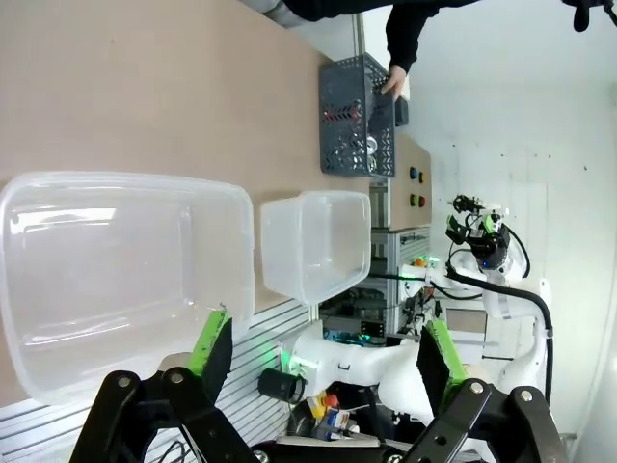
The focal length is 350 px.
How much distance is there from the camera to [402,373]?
0.846 m

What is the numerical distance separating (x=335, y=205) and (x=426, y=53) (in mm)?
2187

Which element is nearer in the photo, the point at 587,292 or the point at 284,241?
the point at 284,241

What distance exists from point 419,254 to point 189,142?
2.121m

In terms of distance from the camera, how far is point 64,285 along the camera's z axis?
1.108 feet

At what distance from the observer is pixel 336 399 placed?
105.5 cm

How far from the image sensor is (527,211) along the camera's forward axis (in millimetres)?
2298

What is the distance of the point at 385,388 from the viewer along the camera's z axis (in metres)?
0.858

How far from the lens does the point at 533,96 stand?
6.891 feet

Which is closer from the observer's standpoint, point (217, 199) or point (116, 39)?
point (116, 39)

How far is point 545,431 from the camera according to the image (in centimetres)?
6.8

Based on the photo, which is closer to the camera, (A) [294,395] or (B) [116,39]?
(B) [116,39]

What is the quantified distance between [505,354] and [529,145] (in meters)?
1.680

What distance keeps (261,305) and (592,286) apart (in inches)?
105.24

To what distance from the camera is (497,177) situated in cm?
238.6

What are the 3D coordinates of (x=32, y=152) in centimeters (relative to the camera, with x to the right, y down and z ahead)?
(-30.8, -9.3, 29.5)

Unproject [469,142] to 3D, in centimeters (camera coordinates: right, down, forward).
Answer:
(125.0, -73.0, 244.7)

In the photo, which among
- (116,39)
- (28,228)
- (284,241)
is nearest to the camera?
(28,228)

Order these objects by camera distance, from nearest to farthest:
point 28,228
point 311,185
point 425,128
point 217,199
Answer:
1. point 28,228
2. point 217,199
3. point 311,185
4. point 425,128

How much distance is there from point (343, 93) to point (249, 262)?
1.612 ft

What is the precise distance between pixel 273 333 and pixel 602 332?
2684mm

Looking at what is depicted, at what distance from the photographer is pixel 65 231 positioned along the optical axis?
0.339 metres

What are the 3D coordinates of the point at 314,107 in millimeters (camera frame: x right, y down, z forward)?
(15, -313, 810)
